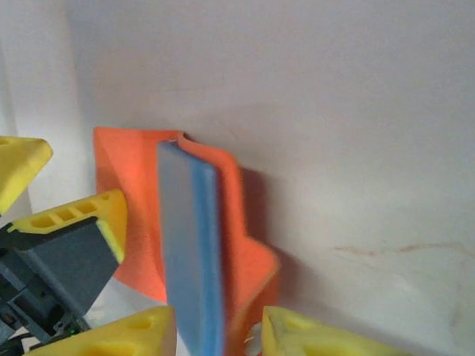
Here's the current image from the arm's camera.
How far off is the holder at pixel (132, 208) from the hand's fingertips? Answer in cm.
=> 12.4
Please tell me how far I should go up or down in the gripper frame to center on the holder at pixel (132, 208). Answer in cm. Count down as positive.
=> 2.5
